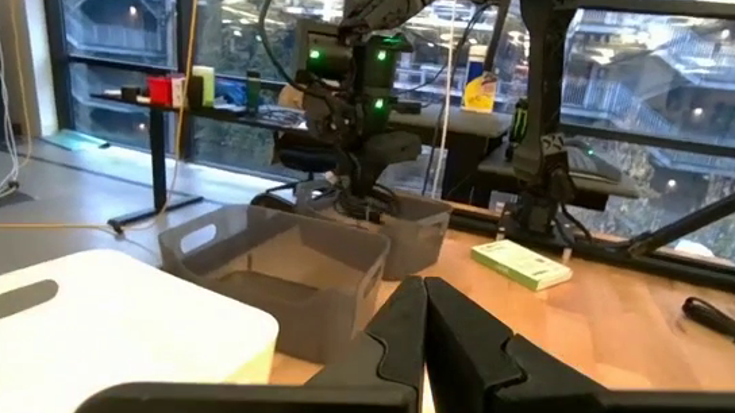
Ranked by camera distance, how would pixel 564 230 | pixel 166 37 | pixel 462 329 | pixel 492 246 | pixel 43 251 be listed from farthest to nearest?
pixel 166 37 > pixel 43 251 > pixel 564 230 > pixel 492 246 > pixel 462 329

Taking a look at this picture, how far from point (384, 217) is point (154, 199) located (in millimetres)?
2972

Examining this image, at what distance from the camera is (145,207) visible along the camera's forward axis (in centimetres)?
314.6

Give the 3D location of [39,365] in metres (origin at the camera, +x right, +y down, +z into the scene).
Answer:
(-0.249, 0.121, 0.328)

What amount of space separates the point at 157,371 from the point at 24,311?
0.10 meters

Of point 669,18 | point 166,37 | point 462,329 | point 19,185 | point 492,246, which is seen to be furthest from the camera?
point 166,37

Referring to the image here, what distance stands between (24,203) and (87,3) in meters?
2.19

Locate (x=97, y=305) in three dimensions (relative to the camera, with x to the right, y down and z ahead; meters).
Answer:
(-0.222, 0.082, 0.358)

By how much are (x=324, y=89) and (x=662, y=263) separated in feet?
1.90

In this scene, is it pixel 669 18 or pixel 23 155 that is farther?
pixel 23 155

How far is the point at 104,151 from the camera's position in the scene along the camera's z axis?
13.804 ft

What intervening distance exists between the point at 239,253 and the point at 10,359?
0.796ft

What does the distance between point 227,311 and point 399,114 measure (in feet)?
3.05

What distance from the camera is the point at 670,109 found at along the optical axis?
9.918 ft

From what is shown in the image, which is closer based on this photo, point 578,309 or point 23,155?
point 578,309

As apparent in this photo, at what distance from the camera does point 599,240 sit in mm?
720

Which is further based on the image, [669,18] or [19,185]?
[19,185]

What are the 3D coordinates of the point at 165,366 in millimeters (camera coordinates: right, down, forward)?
(-160, 127, 342)

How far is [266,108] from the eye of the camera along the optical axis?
2471 millimetres

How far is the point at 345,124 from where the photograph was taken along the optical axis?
55.4 cm

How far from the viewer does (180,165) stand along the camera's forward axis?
13.937 feet

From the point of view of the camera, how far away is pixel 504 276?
23.65 inches

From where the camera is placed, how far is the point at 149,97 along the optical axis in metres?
2.44
